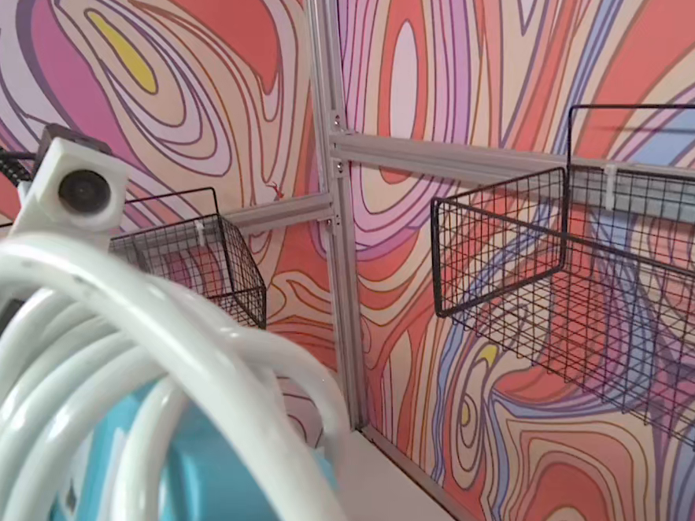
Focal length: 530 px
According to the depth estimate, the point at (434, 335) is 735mm from the camera.
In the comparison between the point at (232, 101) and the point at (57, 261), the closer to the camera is the point at (57, 261).
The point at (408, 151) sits 653mm from the camera.
